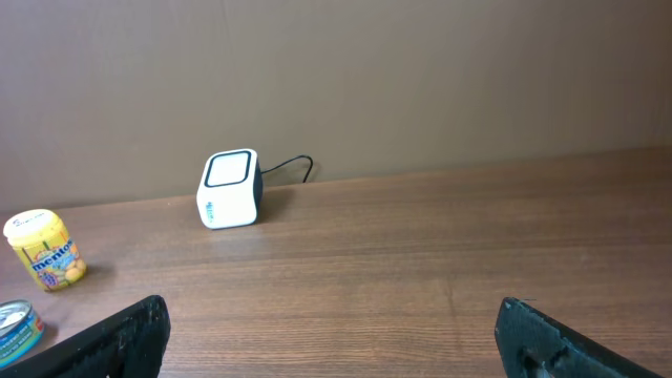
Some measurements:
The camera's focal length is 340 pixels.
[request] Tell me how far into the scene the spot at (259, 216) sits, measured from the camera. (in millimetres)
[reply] 553 mm.
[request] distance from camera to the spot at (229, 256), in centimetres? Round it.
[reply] 46 cm.
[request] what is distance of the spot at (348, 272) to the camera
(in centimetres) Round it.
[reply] 40 cm.
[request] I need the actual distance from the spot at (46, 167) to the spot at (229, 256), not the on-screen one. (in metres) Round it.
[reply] 0.53 m.
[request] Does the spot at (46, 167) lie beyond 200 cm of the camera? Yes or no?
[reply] No.
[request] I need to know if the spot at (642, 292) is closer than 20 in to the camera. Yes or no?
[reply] Yes.
